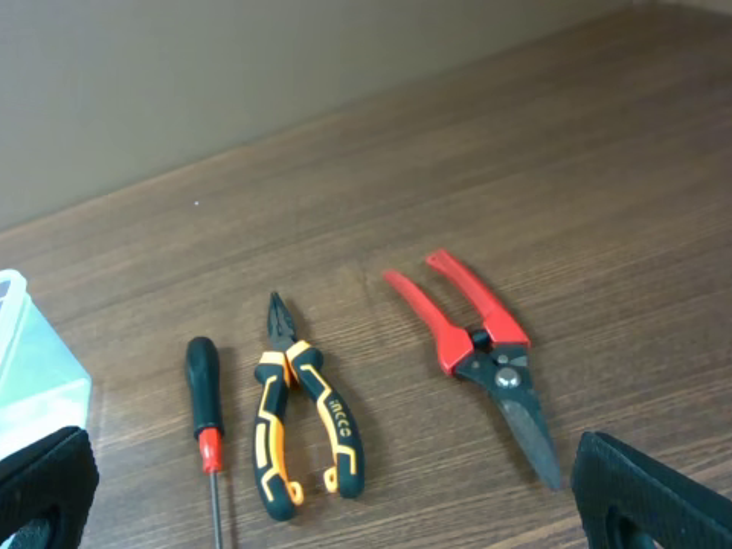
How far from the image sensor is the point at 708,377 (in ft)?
0.832

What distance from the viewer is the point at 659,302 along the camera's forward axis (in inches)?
11.52

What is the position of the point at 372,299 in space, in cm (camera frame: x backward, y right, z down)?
(-34.5, 0.4, 1.7)

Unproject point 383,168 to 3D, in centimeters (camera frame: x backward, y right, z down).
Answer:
(-47.5, 1.6, -10.1)

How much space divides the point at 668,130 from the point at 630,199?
4.09 inches

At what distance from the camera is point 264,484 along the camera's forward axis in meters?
0.237

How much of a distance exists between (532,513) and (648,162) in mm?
294

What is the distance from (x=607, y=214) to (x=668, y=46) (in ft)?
0.988

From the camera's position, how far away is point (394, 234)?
1.297 ft

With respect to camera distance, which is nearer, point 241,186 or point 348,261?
point 348,261

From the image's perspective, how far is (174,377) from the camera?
12.98 inches

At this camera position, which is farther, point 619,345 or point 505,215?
point 505,215

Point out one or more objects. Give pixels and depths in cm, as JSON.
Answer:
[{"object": "black-and-red screwdriver", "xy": [206, 427], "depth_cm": 27.8}, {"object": "plain wall", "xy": [157, 77], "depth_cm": 52.3}]

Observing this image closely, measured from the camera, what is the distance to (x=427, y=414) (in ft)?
0.888

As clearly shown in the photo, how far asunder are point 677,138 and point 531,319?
0.228m

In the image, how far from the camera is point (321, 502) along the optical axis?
0.805ft

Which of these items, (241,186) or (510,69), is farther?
(510,69)

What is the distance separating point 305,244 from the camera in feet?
1.347
